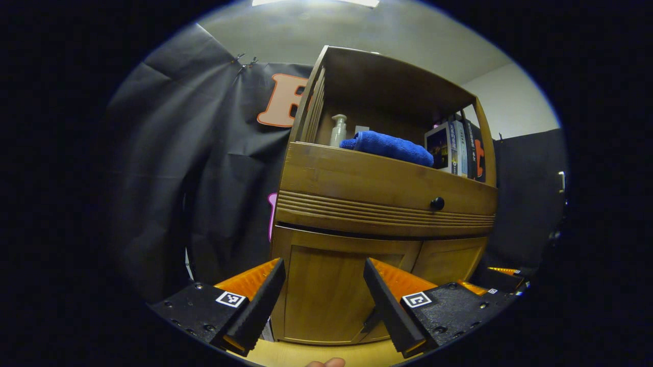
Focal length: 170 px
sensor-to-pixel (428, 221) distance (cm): 23.5
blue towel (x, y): (387, 145)
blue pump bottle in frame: no
